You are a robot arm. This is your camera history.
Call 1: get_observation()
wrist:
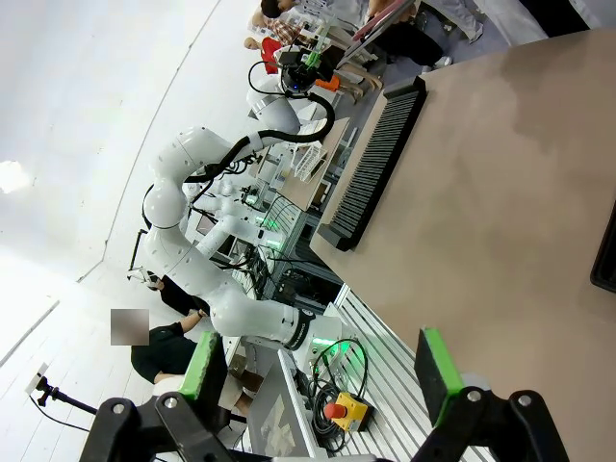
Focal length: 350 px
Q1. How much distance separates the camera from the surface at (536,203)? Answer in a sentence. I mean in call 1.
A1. The surface at (536,203) appears at a camera distance of 0.394 metres.

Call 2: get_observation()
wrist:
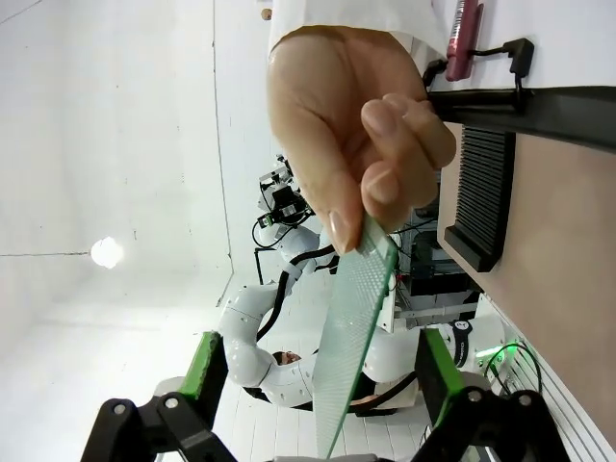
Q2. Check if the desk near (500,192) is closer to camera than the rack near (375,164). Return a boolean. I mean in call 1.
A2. true

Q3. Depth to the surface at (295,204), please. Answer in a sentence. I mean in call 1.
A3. Measured from the camera, the surface at (295,204) is 2.191 metres away.

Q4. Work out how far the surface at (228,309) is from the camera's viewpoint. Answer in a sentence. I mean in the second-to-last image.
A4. The surface at (228,309) has a depth from the camera of 0.887 metres.

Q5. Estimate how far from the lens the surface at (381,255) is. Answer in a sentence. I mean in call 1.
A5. The distance from the camera to the surface at (381,255) is 0.719 metres.

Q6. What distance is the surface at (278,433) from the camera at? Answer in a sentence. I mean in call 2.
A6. Relative to the camera, the surface at (278,433) sits at a depth of 2.707 metres.

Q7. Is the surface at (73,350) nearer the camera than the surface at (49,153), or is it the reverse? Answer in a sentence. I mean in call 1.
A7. Between the surface at (73,350) and the surface at (49,153), the one closer to the camera is the surface at (73,350).

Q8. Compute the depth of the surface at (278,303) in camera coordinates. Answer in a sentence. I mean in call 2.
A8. The surface at (278,303) sits 0.942 metres from the camera.

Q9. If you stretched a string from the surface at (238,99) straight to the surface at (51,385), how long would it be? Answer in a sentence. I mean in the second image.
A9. Measured in 3D, the distance from the surface at (238,99) to the surface at (51,385) is 4.391 metres.

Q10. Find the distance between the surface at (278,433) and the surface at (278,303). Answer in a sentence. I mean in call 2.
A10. The estimated distance from the surface at (278,303) to the surface at (278,433) is 2.350 metres.

